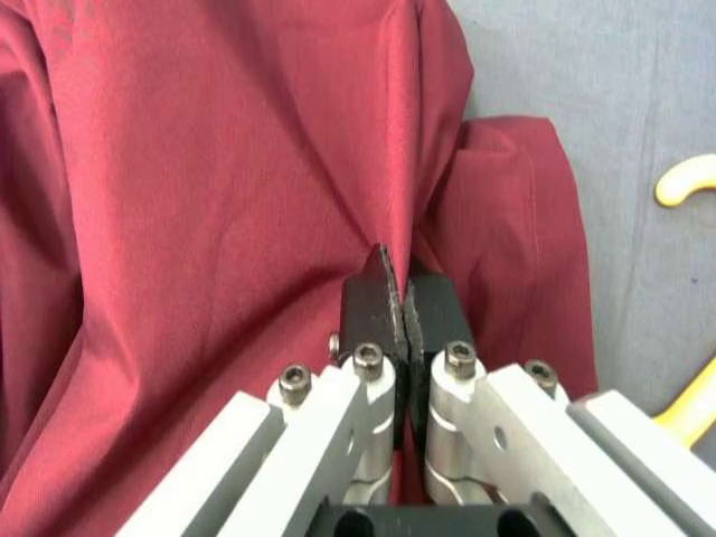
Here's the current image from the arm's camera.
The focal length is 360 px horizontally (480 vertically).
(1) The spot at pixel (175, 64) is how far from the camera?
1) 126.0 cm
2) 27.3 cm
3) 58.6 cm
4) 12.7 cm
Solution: 4
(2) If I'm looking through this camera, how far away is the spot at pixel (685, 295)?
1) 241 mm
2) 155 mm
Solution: 2
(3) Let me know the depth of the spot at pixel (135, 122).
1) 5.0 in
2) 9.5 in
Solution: 1
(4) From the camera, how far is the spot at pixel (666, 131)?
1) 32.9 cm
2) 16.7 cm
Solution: 2
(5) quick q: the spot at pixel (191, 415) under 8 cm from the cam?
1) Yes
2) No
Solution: 2
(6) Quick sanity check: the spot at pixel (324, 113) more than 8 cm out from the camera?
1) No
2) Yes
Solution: 2
